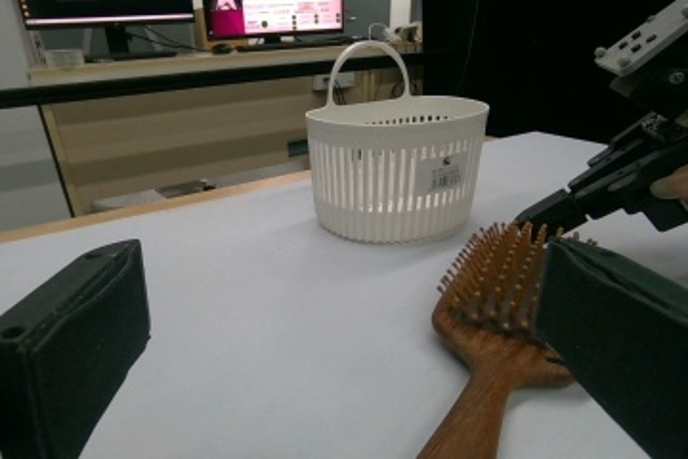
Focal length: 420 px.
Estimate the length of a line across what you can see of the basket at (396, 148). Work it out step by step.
True size: about 14.2 cm
Edges: (309, 131), (478, 161)
Size in the image = sqrt((478 - 309)^2 + (161 - 131)^2) = 172 px
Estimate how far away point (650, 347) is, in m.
0.07
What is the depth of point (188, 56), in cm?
145.4
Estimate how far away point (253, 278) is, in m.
0.31
